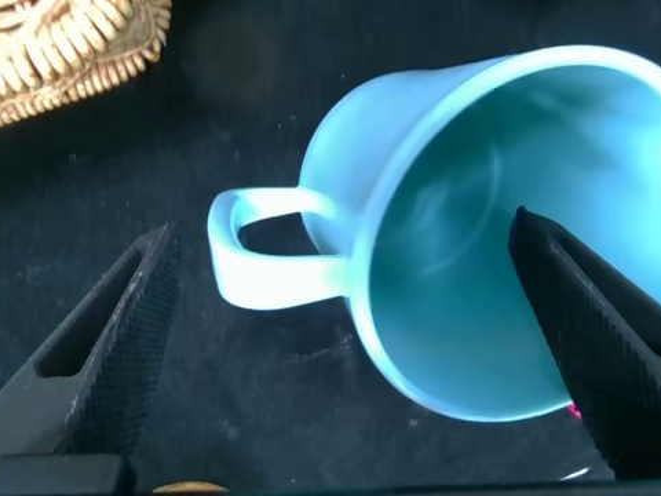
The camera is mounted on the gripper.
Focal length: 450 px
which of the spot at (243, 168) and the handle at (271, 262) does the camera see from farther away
Looks like the spot at (243, 168).
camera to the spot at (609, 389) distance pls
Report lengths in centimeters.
Its depth is about 8.0 cm.
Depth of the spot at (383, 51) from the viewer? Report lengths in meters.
It's 0.162 m away.
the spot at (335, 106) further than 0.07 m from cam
Yes
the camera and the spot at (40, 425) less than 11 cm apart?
Yes
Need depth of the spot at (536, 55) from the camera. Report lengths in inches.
Somewhere near 3.1 in.
